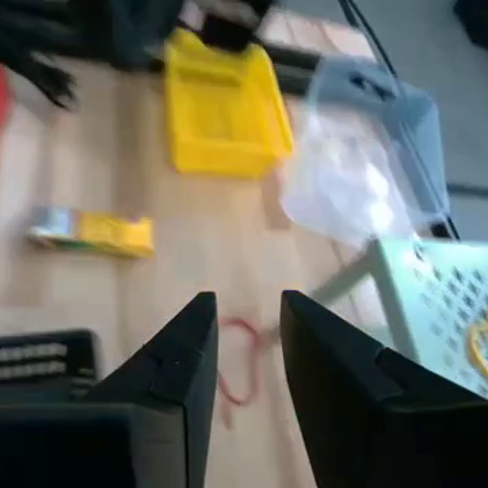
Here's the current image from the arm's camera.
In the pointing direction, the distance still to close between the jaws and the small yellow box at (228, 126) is 39.7 cm.
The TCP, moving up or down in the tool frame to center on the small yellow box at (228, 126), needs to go 0.3 cm up.
